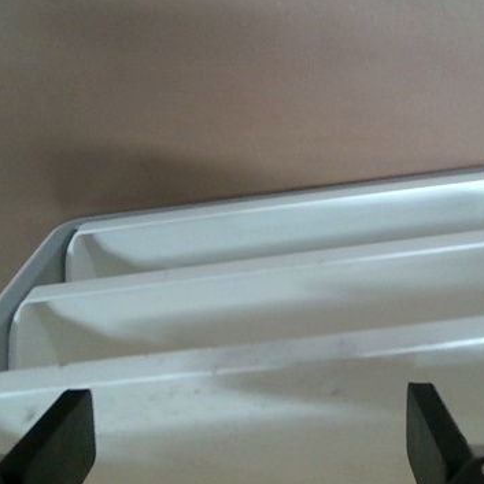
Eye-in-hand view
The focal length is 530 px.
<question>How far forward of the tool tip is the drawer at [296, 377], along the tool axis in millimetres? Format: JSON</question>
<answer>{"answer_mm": 12}</answer>
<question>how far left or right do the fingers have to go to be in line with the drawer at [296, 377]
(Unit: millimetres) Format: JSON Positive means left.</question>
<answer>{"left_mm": -14}</answer>
